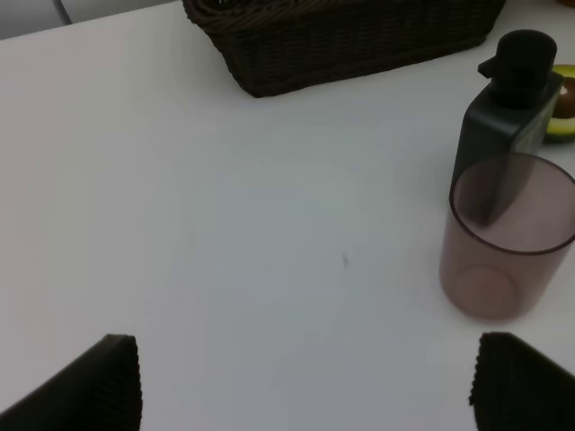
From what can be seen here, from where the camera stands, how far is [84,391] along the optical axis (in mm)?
90

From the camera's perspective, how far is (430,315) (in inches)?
14.49

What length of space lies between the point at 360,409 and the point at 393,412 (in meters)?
0.02

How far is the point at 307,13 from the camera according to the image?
1.436 ft

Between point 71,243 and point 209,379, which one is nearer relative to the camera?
point 209,379

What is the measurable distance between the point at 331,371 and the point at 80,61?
40.1 cm

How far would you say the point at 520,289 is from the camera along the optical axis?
0.32m

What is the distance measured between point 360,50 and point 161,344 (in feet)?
0.99

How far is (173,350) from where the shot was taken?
36.7 centimetres

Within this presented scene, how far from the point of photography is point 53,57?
0.56 meters

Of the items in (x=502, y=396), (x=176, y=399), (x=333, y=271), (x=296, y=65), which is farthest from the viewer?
(x=296, y=65)

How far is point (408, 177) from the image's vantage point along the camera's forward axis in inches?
17.27

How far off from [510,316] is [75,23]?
0.52 metres

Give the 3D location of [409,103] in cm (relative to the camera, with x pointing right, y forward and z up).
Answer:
(10.9, 48.7, 9.7)

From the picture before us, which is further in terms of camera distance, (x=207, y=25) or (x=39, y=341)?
(x=207, y=25)

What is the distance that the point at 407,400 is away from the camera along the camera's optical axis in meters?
0.34

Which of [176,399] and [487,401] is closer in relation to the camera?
[487,401]

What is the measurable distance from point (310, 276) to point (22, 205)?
0.801 ft

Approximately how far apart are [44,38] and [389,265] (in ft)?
1.45

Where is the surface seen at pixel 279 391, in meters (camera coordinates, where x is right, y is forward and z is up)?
(-0.004, 0.346, -0.112)

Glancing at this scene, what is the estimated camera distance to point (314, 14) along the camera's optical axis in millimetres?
446

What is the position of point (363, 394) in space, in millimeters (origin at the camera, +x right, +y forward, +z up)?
(48, 341, -113)

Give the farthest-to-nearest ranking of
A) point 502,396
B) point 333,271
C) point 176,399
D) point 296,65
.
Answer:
point 296,65 > point 333,271 > point 176,399 > point 502,396
